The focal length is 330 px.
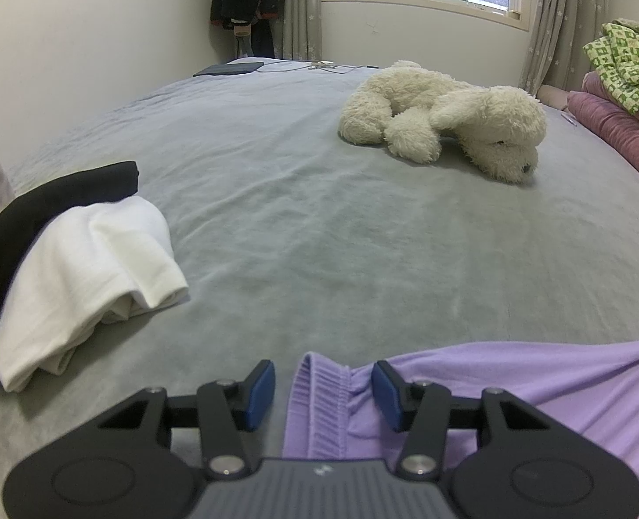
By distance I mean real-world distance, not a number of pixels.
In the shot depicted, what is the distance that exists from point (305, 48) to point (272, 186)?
2.134 metres

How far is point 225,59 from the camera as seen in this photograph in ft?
6.640

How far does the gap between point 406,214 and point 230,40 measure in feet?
8.009

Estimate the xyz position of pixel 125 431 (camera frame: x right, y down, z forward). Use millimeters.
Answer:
(-47, 40, 61)

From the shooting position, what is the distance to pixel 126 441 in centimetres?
5.7

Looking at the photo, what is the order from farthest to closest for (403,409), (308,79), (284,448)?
(308,79)
(284,448)
(403,409)

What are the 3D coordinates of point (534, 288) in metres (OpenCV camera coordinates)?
(0.156, 0.017, 0.202)

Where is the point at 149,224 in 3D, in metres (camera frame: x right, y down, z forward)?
(-0.123, -0.028, 0.216)

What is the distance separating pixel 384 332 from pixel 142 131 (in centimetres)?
57.4

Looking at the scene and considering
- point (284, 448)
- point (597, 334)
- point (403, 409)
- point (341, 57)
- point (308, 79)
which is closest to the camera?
point (403, 409)

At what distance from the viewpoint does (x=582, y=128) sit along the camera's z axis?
77.8 cm

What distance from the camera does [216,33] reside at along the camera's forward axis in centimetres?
181.5

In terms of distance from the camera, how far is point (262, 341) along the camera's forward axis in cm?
16.8

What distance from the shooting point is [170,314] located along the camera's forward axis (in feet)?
0.584

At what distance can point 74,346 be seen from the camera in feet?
0.476

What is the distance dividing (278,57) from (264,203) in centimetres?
223.7

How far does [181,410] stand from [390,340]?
0.381 feet

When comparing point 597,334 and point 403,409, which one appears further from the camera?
point 597,334

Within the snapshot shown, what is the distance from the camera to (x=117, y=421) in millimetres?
69

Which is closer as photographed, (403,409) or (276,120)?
(403,409)

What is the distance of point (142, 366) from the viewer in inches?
5.93

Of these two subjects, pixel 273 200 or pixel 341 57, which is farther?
pixel 341 57

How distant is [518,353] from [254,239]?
187mm
